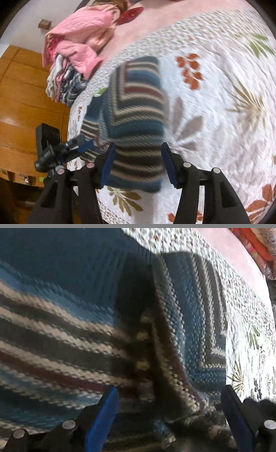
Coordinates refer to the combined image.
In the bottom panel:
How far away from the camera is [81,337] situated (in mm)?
159

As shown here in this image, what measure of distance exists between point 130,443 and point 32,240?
225mm

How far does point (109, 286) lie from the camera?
0.188 metres

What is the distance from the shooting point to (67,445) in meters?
0.067

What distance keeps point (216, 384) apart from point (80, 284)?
0.179 metres

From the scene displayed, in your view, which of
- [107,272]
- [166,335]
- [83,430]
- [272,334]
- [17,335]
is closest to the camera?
[83,430]

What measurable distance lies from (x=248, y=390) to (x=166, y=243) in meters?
0.390

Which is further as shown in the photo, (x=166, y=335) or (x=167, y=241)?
(x=167, y=241)

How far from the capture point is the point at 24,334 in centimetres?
13.0

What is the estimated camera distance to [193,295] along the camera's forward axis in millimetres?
182

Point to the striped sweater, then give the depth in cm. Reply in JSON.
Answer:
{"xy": [27, 338], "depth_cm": 13.1}

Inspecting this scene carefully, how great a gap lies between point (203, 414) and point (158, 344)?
74 mm

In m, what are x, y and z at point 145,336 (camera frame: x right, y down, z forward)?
(0.007, -0.003, 0.182)

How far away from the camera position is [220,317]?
197 mm

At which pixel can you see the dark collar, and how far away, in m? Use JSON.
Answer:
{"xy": [57, 244], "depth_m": 0.162}

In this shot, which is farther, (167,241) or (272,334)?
(272,334)

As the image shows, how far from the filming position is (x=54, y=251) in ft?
0.522

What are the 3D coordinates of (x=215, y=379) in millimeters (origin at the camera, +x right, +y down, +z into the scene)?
(84, 43, 189)

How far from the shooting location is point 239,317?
0.426 m
